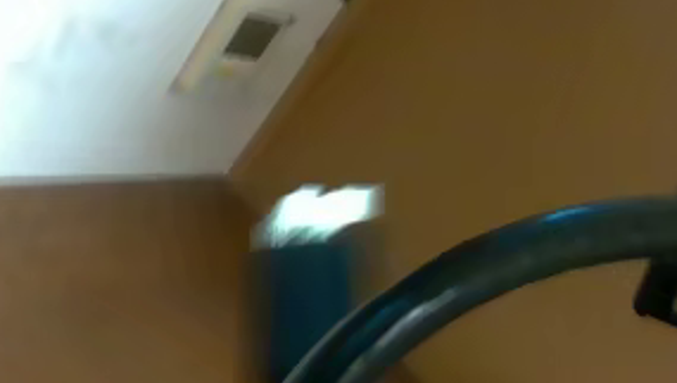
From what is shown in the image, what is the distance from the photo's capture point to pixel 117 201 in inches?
34.16

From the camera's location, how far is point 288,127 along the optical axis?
3.559 ft

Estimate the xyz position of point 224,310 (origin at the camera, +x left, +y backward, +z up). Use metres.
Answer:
(0.125, -0.826, -0.129)

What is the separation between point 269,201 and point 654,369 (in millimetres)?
526

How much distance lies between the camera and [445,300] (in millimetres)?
84

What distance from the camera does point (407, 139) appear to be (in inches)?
39.61

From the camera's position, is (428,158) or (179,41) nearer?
(179,41)

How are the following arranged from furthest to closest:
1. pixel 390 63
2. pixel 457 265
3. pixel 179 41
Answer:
1. pixel 390 63
2. pixel 179 41
3. pixel 457 265

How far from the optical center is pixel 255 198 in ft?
3.640

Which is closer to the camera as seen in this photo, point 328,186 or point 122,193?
point 122,193

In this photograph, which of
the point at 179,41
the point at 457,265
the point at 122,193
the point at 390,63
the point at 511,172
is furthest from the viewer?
the point at 390,63

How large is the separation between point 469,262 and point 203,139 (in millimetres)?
935

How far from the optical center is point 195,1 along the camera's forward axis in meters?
0.793

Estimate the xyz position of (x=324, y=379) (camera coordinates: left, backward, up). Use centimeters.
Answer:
(0.2, -8.1, -2.0)

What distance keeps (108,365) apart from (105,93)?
0.292 metres

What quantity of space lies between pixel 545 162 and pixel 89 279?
0.531 m

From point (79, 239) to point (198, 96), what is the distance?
24.4 cm

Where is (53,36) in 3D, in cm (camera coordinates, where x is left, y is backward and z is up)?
(25.5, -67.5, 13.8)

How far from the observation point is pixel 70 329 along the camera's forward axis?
645mm

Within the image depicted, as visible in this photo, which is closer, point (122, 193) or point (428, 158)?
point (122, 193)

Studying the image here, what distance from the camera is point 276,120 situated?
1.092 meters

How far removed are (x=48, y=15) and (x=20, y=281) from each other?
0.766 feet

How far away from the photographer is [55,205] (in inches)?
30.73
